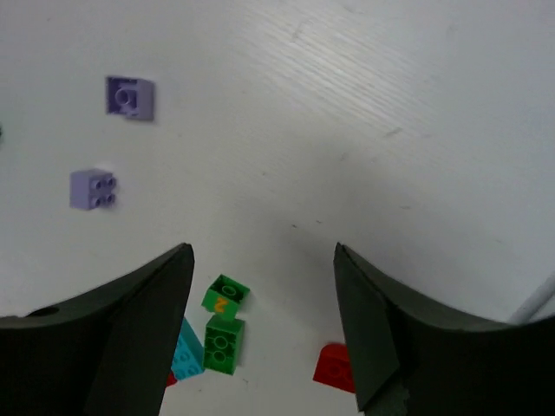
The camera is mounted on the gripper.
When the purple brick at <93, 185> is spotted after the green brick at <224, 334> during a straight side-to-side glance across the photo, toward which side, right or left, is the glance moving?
left
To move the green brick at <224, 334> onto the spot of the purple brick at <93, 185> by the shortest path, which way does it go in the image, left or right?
left
